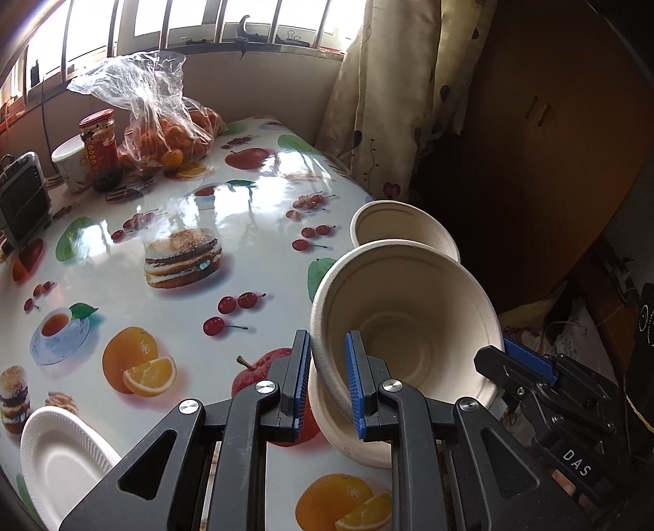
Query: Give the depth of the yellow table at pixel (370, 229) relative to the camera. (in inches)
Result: not in the image
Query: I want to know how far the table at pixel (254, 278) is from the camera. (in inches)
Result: around 10.0 inches
